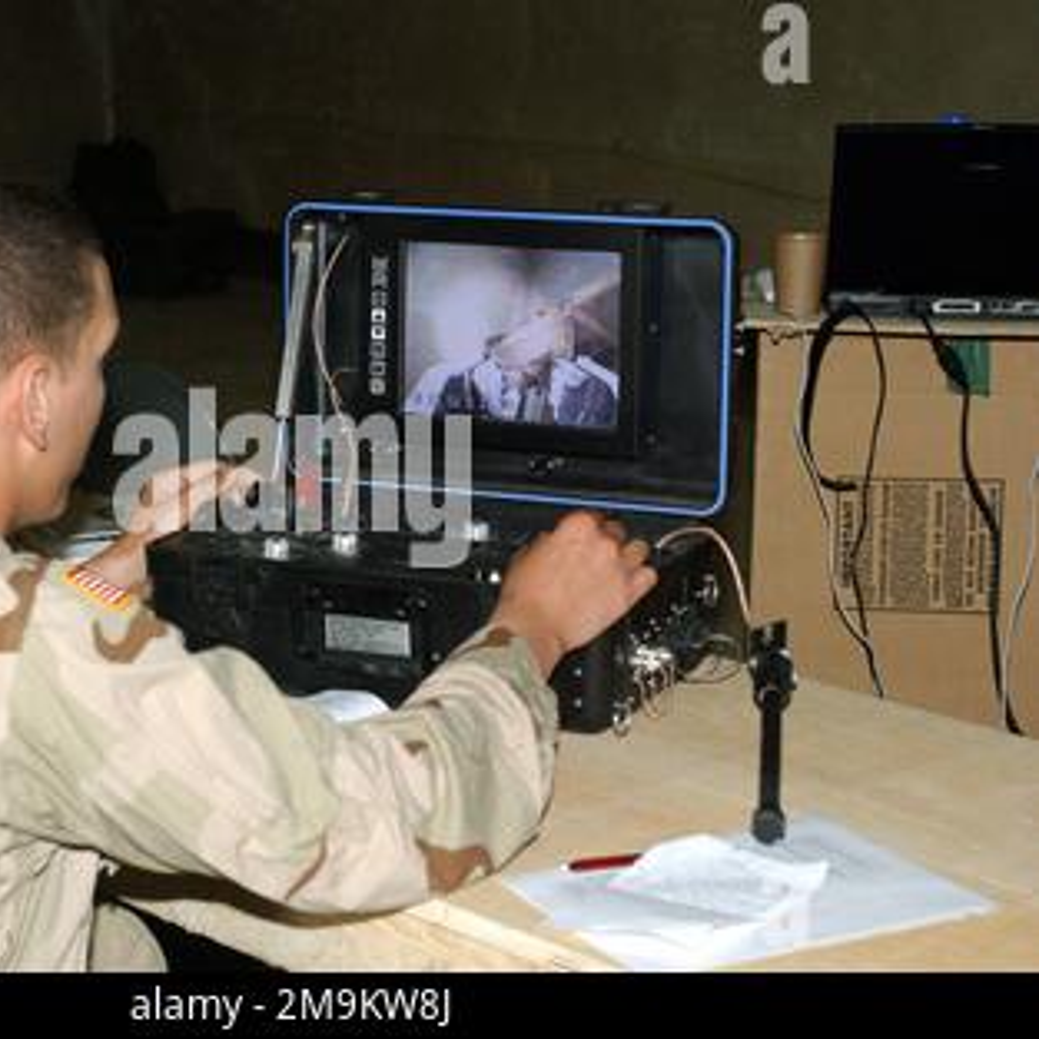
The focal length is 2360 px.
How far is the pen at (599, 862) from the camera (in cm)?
183.7
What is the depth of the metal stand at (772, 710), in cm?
195.2
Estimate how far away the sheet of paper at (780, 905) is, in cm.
176.6
